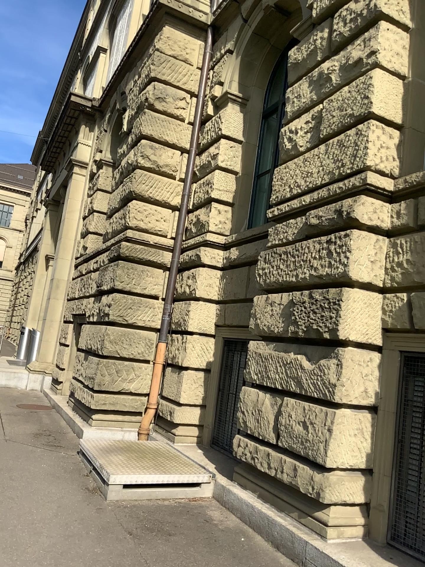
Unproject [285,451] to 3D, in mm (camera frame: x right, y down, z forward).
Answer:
(671, 1583, 4285)

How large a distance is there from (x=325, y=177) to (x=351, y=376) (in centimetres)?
197

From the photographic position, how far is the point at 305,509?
13.1 feet

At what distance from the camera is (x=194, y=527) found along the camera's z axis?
4.24 meters

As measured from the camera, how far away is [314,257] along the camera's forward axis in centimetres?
442

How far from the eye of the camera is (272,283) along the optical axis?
4.98 metres

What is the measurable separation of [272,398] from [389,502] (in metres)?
1.32

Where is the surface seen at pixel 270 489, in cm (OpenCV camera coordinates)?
(55, 199, 443)

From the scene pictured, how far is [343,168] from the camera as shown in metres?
4.46

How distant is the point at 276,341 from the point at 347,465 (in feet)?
4.42

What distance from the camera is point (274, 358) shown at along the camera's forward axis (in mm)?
4676

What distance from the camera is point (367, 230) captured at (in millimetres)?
4078

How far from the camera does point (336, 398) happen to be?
12.9 ft

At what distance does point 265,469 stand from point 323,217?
2.47m

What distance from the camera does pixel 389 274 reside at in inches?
161

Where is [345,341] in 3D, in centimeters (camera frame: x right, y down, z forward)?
(112, 54, 397)
